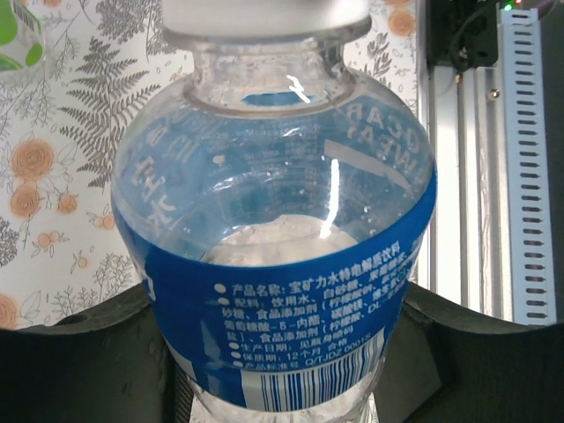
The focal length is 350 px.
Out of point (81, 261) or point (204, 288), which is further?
point (81, 261)

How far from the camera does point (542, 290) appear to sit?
12.56 inches

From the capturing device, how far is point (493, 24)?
1.150 feet

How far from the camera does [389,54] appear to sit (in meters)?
0.354

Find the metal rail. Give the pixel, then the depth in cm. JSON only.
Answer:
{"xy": [527, 176], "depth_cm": 33.8}

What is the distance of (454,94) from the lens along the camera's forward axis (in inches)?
13.72

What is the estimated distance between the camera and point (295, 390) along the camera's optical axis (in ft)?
0.209

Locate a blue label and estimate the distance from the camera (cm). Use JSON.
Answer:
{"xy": [282, 291], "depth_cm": 5.0}

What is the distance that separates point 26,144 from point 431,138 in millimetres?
395

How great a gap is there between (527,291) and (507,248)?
0.141ft

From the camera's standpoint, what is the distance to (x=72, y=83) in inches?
13.46

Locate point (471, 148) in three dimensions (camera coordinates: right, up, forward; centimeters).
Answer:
(19.2, 6.3, 34.0)

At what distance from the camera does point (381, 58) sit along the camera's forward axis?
0.353 metres

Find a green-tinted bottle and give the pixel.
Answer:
(13,35)

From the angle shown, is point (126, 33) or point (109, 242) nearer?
point (109, 242)

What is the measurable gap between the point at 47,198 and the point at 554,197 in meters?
0.488

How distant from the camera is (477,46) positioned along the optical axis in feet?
1.134

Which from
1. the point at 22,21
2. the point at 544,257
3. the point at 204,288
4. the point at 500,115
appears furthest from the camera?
the point at 500,115

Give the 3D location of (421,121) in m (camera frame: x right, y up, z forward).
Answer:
(0.143, 0.091, 0.343)

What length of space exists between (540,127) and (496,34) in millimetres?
104
